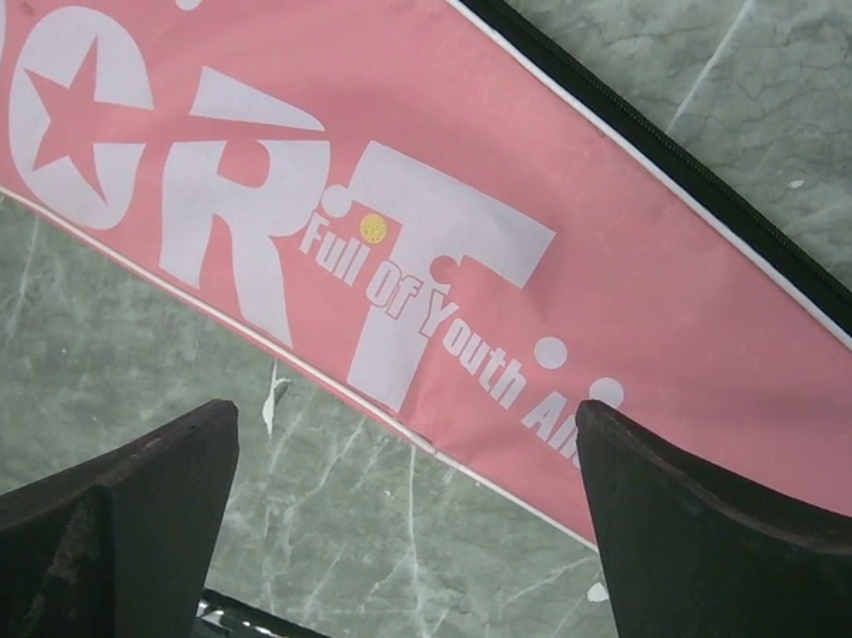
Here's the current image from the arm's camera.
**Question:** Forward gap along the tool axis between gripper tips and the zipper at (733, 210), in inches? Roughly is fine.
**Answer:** 4

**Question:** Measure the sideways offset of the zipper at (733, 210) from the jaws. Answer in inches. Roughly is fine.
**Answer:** right 4

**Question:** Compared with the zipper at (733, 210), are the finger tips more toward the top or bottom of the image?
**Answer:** bottom

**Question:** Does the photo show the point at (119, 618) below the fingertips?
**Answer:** yes

